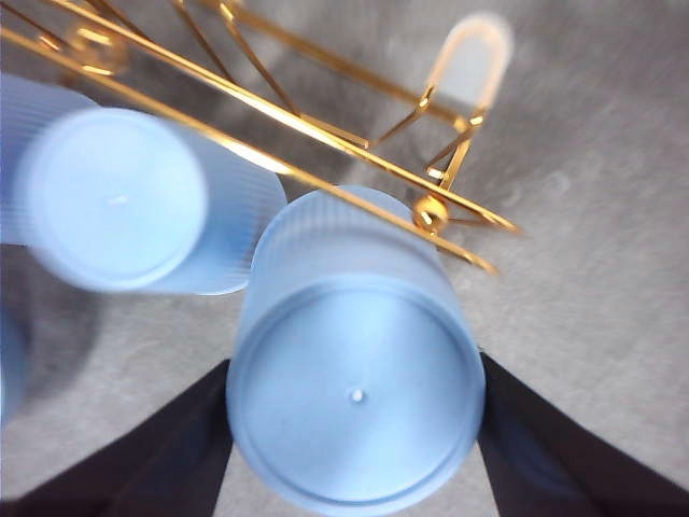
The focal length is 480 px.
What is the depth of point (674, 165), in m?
0.282
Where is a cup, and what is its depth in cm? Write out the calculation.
Location: (137, 204)
Edge pixels: (99, 290), (181, 126)
Size in the image = √((181 - 99)² + (290 - 126)²) = 183 px
Physical size ≈ 5.8 cm
Distance from the camera = focal length × physical size / size in the image = 480 × 5.8 / 183 = 15.2 cm
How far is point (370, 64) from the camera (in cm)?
27.9
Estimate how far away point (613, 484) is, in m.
0.070
